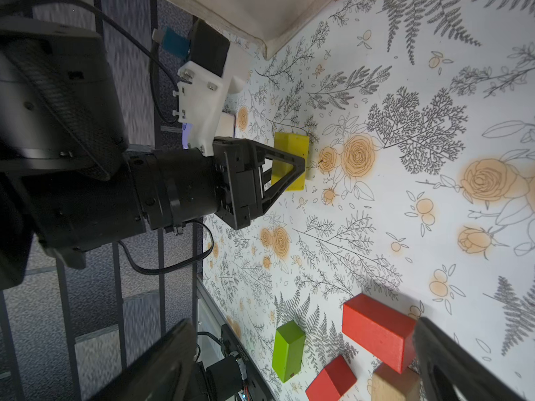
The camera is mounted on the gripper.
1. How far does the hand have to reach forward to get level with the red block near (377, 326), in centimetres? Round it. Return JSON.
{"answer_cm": 6}
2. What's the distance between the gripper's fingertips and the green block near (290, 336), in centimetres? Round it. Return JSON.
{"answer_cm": 24}
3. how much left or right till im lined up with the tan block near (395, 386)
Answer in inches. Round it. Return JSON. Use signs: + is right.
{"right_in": 3}
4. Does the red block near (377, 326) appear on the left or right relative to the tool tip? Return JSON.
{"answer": "right"}
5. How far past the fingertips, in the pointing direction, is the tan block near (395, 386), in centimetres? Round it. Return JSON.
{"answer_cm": 4}
